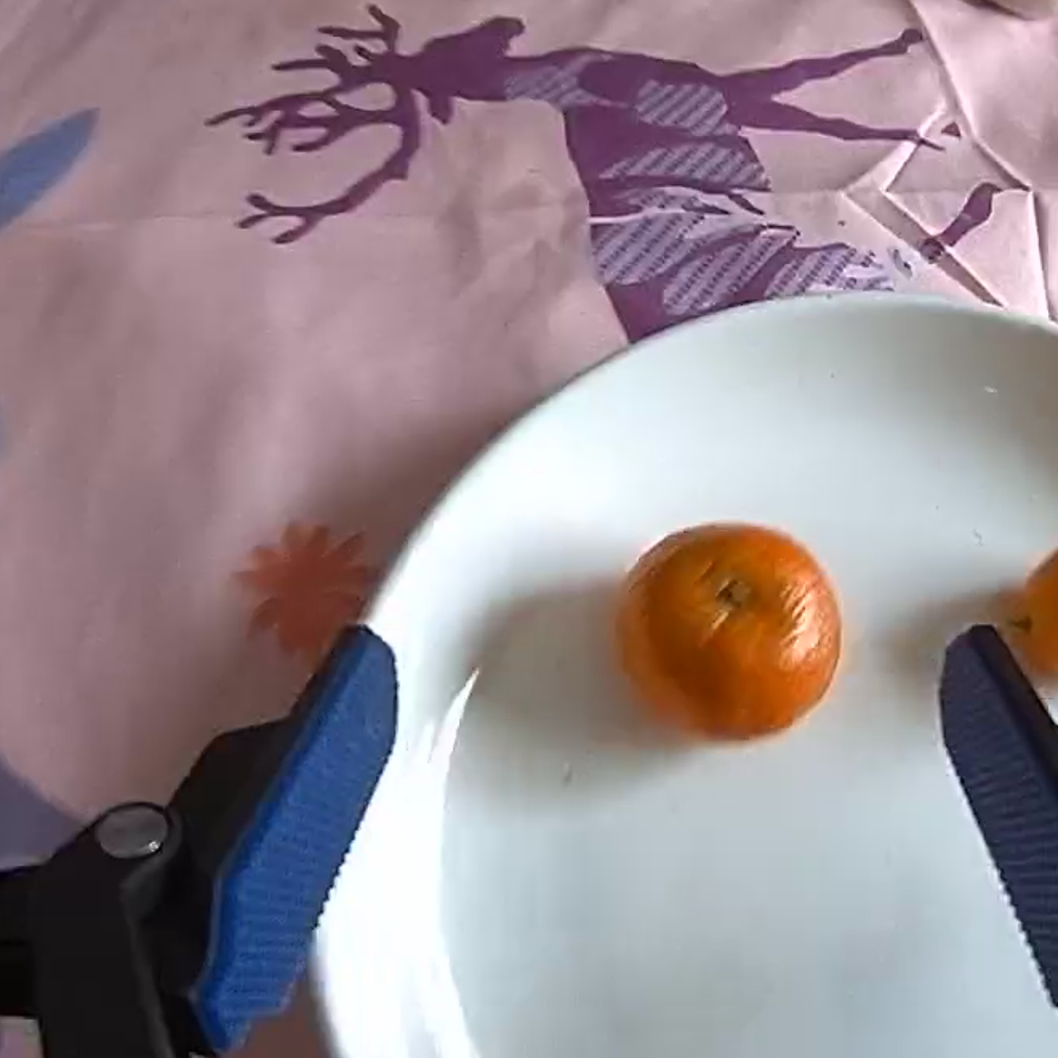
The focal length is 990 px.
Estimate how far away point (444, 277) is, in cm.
25.2
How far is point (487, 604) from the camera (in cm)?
19.3
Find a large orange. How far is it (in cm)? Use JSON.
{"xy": [730, 621], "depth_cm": 17.9}
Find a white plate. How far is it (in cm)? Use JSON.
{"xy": [705, 1047], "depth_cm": 16.5}
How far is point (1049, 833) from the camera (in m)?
0.083
